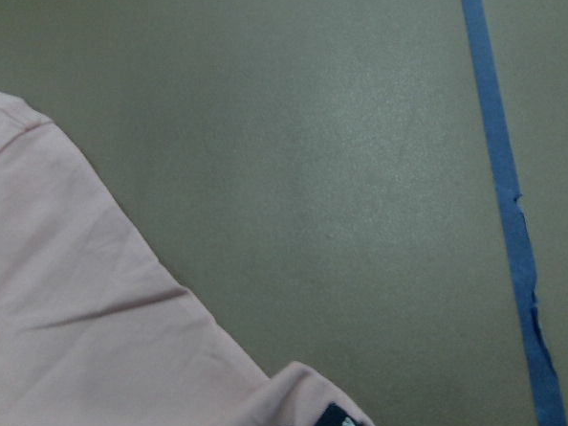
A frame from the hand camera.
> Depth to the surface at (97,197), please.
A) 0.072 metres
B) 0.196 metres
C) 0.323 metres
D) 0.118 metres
B
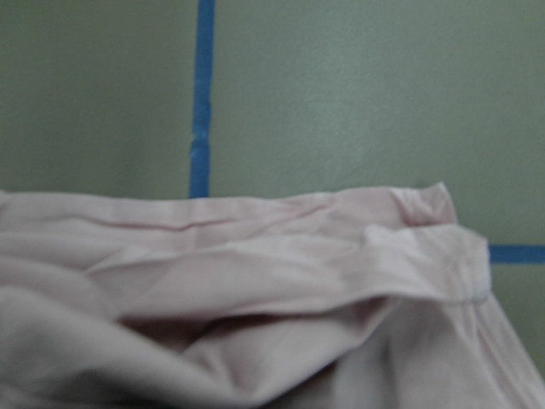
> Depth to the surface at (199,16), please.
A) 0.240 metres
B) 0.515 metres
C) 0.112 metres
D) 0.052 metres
A
